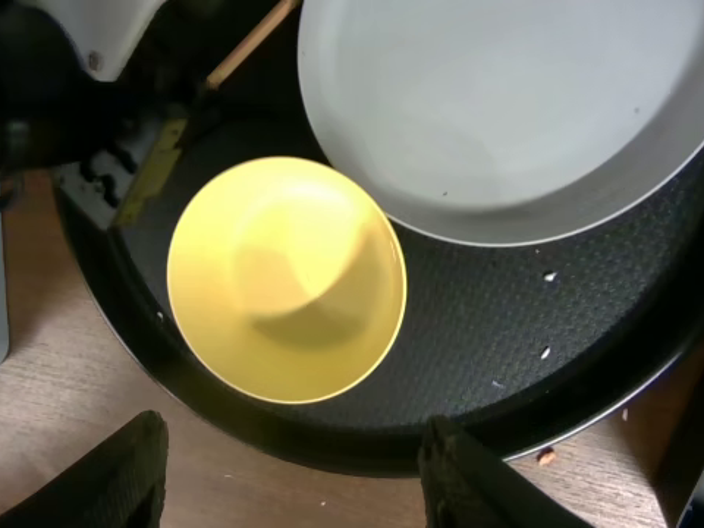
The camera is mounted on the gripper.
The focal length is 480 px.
The true width of the yellow bowl near (x=288, y=279) is 12.6 centimetres.
A string stretched from the yellow bowl near (x=288, y=279) to the plate near (x=515, y=103) would measure 14.8 centimetres.
Out of the plate near (x=515, y=103) and the yellow bowl near (x=288, y=279), closest to the camera is the plate.
